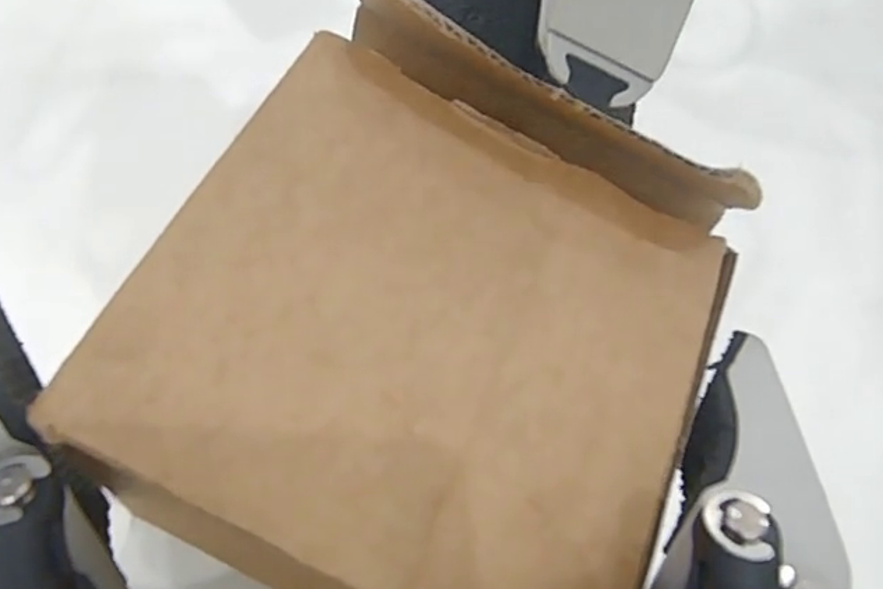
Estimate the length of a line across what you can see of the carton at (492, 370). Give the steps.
Physical span ≈ 8.2 cm
Endpoints: (183, 206), (677, 469)
Apparent span = √((677 − 183)² + (469 − 206)²) = 560 px
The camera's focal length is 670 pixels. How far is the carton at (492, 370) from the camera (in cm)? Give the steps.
Depth = focal length × physical span ÷ apparent span = 670 × 8.2 ÷ 560 = 9.8 cm
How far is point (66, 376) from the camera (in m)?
0.084
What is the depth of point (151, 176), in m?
0.190
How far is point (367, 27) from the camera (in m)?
0.116
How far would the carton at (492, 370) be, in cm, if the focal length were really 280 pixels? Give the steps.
Depth = focal length × physical span ÷ apparent span = 280 × 8.2 ÷ 560 = 4.1 cm
